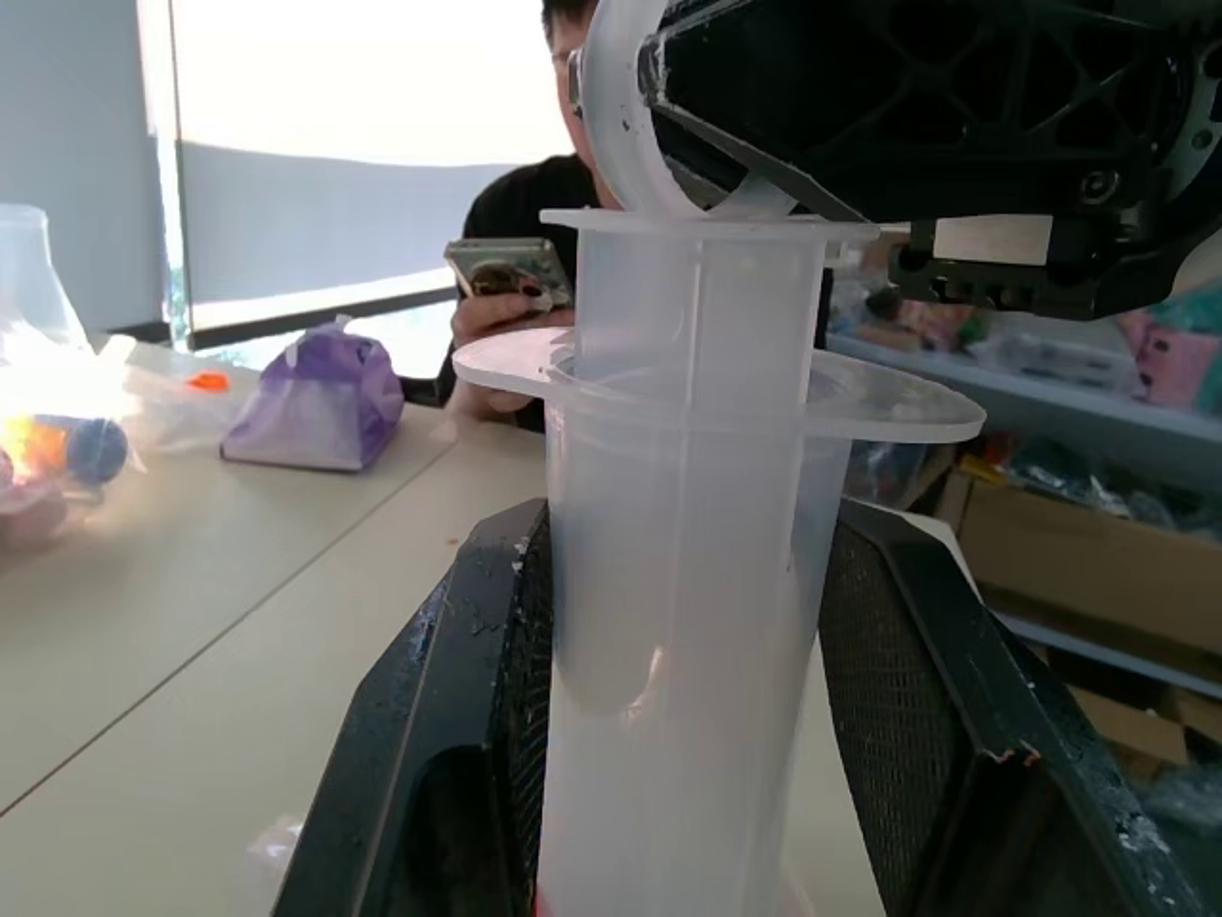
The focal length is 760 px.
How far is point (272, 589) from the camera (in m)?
0.395
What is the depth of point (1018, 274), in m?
0.119
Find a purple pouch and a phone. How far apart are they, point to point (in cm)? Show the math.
Purple pouch: pixel (325, 409), depth ≈ 51.8 cm
Phone: pixel (489, 266), depth ≈ 52.3 cm
Offset across the image ≈ 15.1 cm
Depth offset = 52.3 − 51.8 = 0.5 cm
Distance = √(offset across the image² + depth offset²) = √(15.1² + 0.5²) = 15.1 cm
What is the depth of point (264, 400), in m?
0.508
